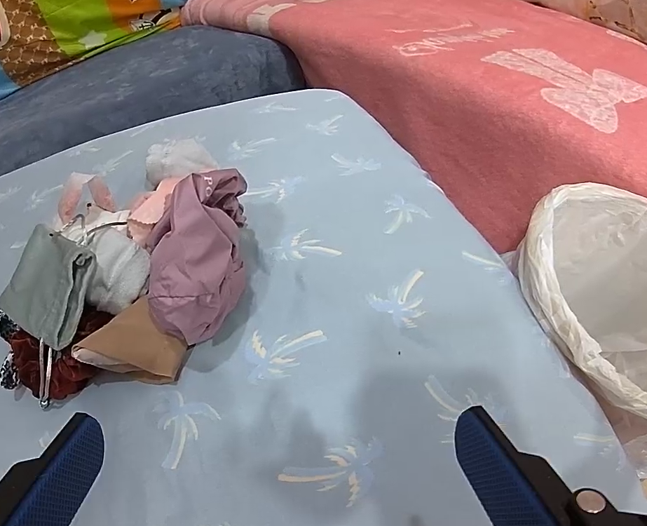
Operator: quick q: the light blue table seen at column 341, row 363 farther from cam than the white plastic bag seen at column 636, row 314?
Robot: No.
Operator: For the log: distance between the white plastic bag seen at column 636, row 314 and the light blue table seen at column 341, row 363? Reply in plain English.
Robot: Straight line: 37 cm.
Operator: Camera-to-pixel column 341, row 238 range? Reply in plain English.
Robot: Estimated at 34 cm.
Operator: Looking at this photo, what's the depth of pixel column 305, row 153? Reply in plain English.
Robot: About 43 cm.
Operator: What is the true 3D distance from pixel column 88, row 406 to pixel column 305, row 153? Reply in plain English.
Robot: Just about 31 cm.
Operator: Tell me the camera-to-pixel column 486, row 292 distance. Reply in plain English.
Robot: Pixel column 486, row 292 sits about 30 cm away.
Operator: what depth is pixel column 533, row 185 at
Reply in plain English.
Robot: Its depth is about 46 cm.
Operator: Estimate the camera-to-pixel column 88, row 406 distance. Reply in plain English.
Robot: Pixel column 88, row 406 sits about 24 cm away.
